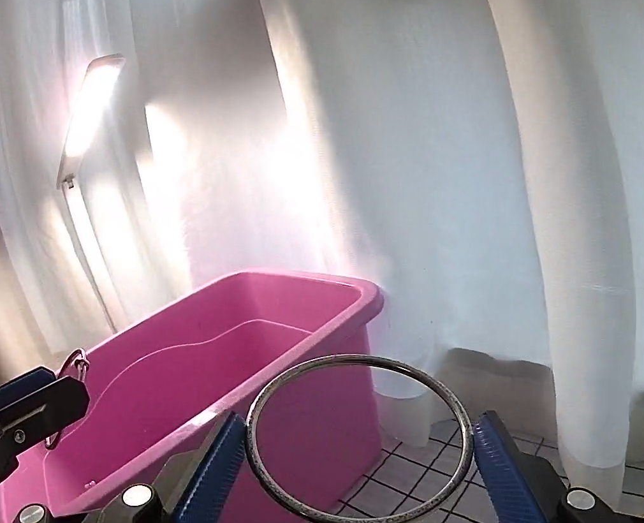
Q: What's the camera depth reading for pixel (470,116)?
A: 306 mm
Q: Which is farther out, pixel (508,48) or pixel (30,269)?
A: Pixel (30,269)
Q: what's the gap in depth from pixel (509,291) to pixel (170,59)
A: 86 mm
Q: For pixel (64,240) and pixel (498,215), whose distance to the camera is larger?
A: Pixel (64,240)
